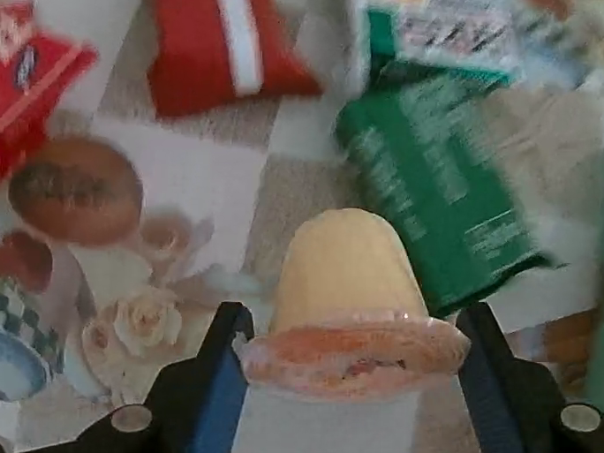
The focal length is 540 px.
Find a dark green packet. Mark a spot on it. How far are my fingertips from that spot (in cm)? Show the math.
Where the fingertips would meet: pixel (347, 317), depth ≈ 13.1 cm
Dark green packet: pixel (418, 150), depth ≈ 17.2 cm
Ahead = object depth - fingertip depth = 17.2 - 13.1 = 4.1 cm
Right of the fingertips ≈ 2.2 cm
Down from the fingertips ≈ -4.3 cm
Distance = √(ahead² + right² + down²) = √(4.1² + 2.2² + (-4.3)²) = 6.3 cm
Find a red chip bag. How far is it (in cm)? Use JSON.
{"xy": [221, 34], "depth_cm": 17.1}
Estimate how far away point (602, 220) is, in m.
0.204
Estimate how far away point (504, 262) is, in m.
0.166
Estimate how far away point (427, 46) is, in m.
0.183
